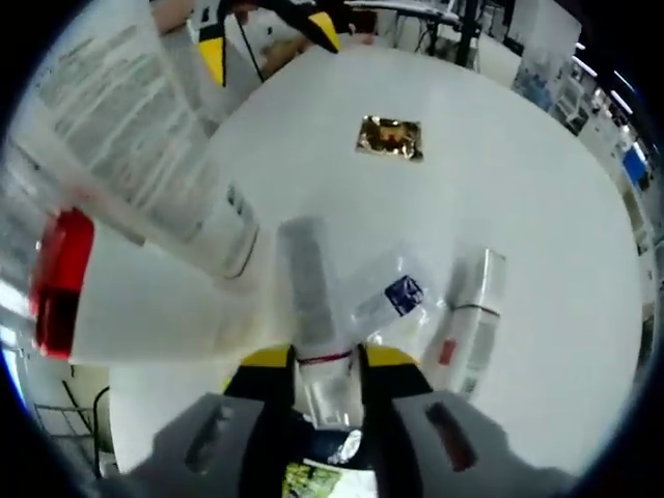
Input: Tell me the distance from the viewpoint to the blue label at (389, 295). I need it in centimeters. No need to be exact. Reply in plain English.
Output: The blue label at (389, 295) appears at a camera distance of 13 cm.
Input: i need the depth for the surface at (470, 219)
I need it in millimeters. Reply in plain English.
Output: Seen from the camera, the surface at (470, 219) lies at a depth of 154 mm.
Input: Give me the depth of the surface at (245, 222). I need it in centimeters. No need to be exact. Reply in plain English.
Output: The surface at (245, 222) sits 10 cm from the camera.
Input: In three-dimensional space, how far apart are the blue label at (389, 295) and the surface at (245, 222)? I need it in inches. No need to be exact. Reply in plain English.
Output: Going straight from the blue label at (389, 295) to the surface at (245, 222) covers 4 in.
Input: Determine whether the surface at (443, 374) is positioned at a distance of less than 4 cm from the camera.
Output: No.
